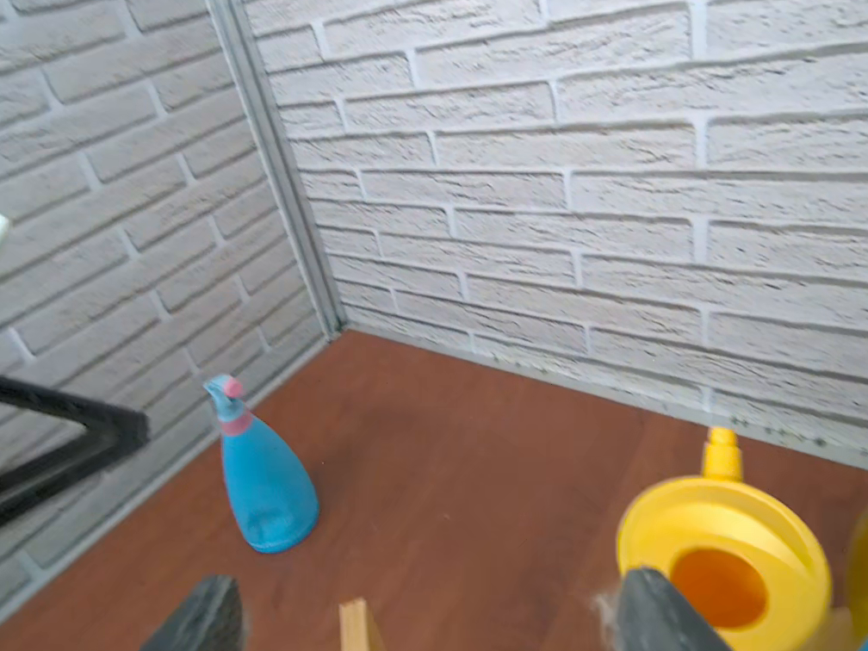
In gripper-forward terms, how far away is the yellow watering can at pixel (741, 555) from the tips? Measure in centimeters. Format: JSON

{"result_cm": 14.1}

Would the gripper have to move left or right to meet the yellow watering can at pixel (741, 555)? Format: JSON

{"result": "right"}

